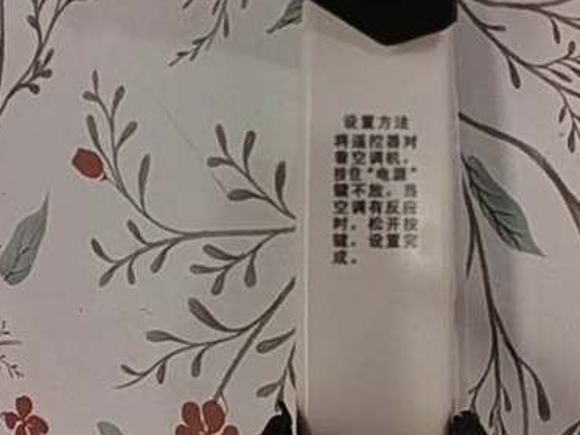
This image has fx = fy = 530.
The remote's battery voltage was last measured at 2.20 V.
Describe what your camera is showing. A white remote control with black Chinese setup instructions printed on it lies on a surface patterned with branches, leaves and red flowers, with a black part over its top end.
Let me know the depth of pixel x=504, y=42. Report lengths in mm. about 115 millimetres
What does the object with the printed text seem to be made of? It seems to be made of plastic.
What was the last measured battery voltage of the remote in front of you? It was last measured at 2.20 V.
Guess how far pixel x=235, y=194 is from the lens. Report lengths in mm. about 130 millimetres
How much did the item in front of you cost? Can't tell from the photo.
